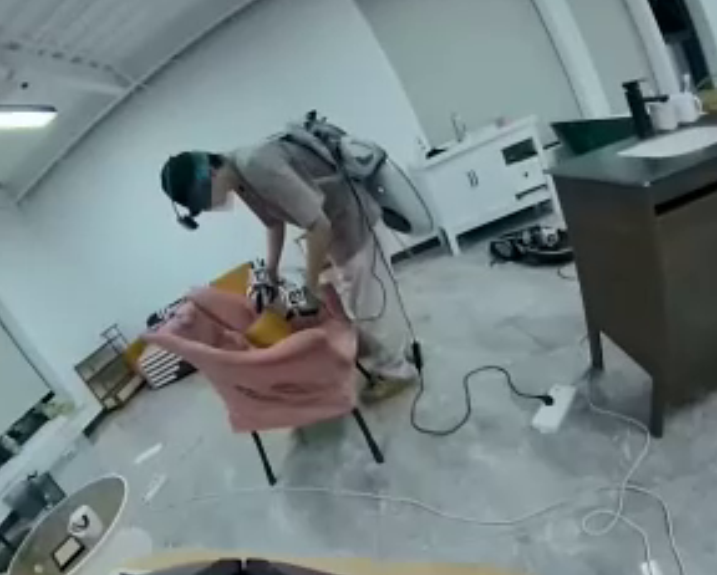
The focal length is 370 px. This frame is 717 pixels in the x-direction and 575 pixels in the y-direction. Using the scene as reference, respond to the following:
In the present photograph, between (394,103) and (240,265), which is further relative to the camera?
(240,265)

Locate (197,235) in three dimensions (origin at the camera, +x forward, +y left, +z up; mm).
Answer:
(3726, 1614, 598)

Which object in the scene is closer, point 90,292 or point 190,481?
point 190,481

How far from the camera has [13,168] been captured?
3088 millimetres

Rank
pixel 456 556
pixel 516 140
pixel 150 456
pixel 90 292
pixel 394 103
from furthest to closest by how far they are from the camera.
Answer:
pixel 90 292, pixel 394 103, pixel 516 140, pixel 150 456, pixel 456 556

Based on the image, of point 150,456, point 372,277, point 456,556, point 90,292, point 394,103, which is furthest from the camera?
point 90,292

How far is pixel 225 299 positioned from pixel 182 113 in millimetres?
2602

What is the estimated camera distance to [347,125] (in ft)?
11.44

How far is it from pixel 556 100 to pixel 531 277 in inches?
88.51

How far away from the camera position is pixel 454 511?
1073 millimetres

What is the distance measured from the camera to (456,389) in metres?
1.65

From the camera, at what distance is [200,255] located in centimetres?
378.8

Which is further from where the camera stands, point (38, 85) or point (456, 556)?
point (38, 85)

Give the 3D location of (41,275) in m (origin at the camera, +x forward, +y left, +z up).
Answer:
(3.386, 3.525, 0.350)

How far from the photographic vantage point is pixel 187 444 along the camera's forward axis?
83.54 inches

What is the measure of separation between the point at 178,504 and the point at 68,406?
2598 mm

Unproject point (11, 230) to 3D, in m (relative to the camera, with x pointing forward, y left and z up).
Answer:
(3.198, 3.774, 0.911)

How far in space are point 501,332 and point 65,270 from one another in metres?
4.56

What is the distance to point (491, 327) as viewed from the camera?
2033 millimetres

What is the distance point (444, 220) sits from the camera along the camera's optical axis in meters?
3.25

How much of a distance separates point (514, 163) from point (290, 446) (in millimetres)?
2778

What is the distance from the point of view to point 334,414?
1.42 metres

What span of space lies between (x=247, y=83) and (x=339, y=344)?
9.868 feet
